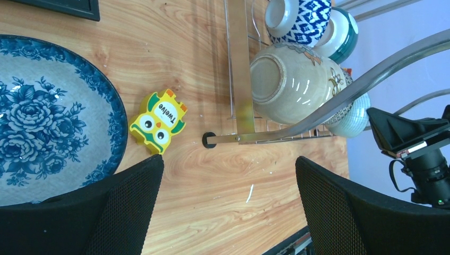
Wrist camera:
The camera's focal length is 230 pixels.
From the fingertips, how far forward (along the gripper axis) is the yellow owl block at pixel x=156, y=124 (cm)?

approximately 8.3 centimetres

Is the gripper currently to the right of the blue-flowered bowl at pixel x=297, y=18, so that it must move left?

nope

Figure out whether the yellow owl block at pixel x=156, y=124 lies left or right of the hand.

left

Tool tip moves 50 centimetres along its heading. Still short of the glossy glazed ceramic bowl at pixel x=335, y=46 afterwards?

nope

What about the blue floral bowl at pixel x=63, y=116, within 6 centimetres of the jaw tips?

nope

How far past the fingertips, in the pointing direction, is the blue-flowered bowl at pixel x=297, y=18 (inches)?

approximately 10.1 inches

